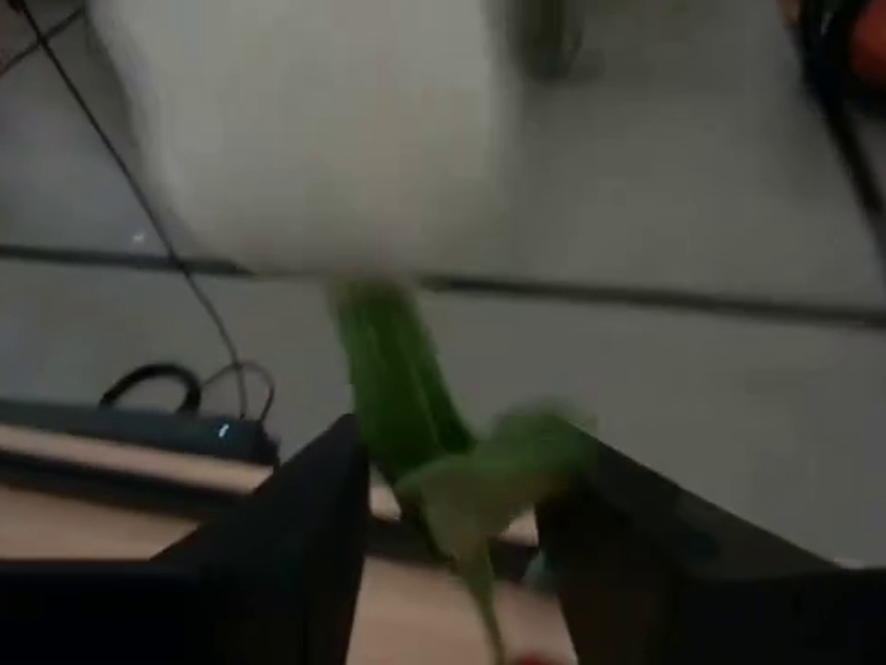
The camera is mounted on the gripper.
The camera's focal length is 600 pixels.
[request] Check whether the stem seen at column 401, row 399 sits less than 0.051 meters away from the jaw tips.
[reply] yep
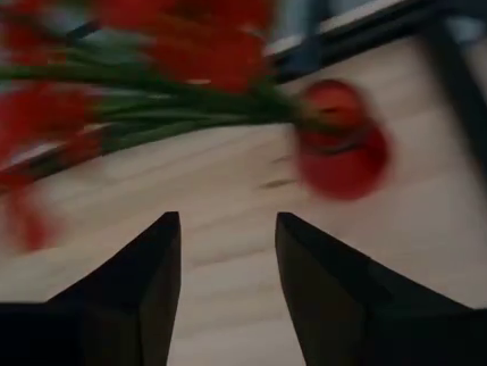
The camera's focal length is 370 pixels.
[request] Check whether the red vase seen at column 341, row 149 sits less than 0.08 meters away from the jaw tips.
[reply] nope
